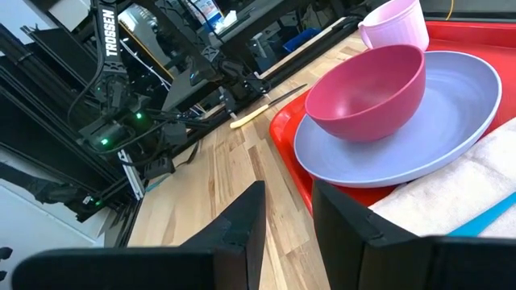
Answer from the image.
Input: How far away from the fingertips is the teal handle? Tell me briefly.
Output: The fingertips are 199 mm from the teal handle.
Input: How far away from the fingertips is the napkin located at column 445, row 198? Tell me briefly.
Output: The fingertips are 210 mm from the napkin located at column 445, row 198.
